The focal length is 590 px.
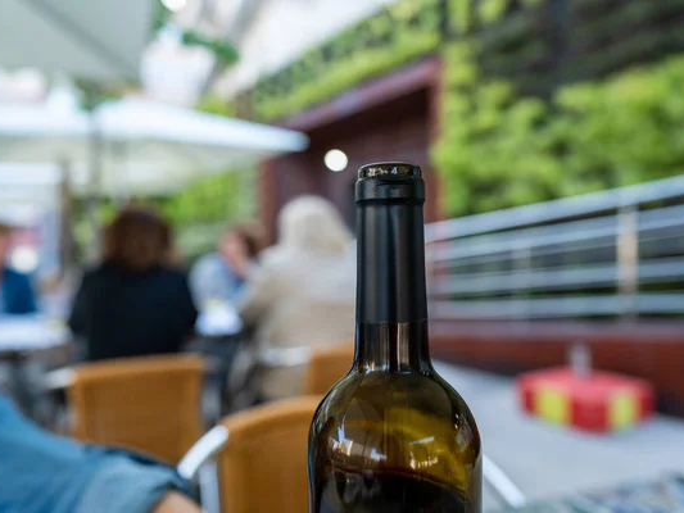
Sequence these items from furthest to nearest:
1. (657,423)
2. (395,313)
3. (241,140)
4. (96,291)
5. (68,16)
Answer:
(241,140), (657,423), (96,291), (68,16), (395,313)

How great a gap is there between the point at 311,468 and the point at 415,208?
0.21 m

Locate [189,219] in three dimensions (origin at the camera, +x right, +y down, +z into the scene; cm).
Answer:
(-326, -78, 1248)

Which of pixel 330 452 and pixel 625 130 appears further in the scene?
pixel 625 130

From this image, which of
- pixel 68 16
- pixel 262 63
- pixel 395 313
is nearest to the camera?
pixel 395 313

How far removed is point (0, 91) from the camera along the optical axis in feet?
56.5

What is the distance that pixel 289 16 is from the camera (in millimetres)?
9995

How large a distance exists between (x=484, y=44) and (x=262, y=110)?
4.82 meters

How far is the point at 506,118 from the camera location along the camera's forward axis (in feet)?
20.9

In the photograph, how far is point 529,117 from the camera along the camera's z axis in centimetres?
614

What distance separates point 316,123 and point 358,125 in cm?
74

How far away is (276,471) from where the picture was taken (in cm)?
121

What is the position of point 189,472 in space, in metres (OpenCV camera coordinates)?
(-0.31, 0.44, 1.19)

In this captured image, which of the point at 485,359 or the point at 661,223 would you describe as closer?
the point at 661,223

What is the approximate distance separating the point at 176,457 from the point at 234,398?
947 millimetres

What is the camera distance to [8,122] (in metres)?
4.11

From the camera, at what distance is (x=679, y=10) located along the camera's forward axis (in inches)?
196

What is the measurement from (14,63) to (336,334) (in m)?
1.97

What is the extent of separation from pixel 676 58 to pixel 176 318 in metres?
4.58

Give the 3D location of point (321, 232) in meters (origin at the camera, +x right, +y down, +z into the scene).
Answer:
(-0.09, -0.11, 2.64)

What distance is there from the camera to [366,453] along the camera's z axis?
42cm

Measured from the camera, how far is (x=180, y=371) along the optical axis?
212cm

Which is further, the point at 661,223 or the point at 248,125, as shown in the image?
the point at 248,125
